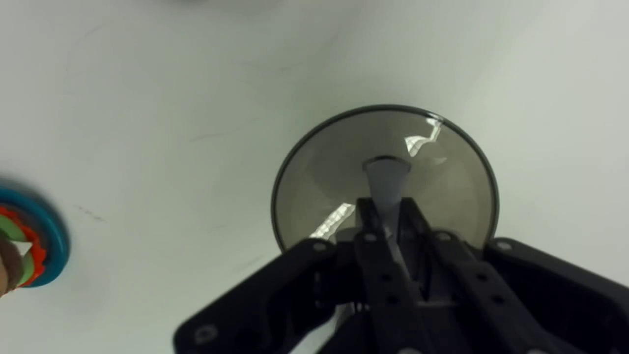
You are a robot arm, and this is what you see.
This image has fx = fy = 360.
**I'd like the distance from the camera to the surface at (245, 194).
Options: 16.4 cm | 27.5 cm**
27.5 cm

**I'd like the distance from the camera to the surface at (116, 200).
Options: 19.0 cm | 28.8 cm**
28.8 cm

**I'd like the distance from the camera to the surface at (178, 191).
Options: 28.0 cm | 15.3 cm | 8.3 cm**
28.0 cm

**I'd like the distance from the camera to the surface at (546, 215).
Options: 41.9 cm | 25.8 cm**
25.8 cm

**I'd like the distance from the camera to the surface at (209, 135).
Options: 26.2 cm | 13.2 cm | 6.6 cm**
26.2 cm

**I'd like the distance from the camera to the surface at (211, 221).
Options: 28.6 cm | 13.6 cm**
28.6 cm

